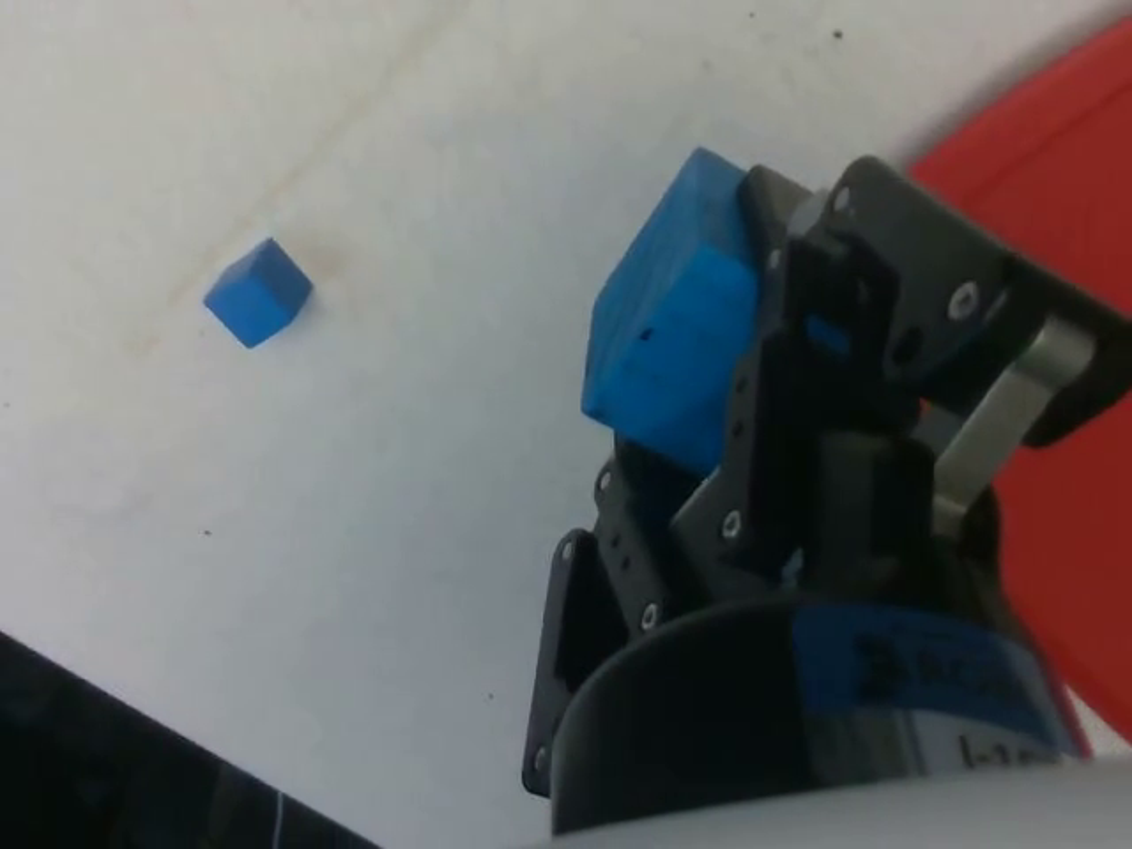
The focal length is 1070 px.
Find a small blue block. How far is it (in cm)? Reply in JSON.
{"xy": [260, 290], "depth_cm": 44.3}
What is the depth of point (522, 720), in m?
0.639
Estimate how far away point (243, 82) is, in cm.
42.1
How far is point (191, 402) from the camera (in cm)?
52.0
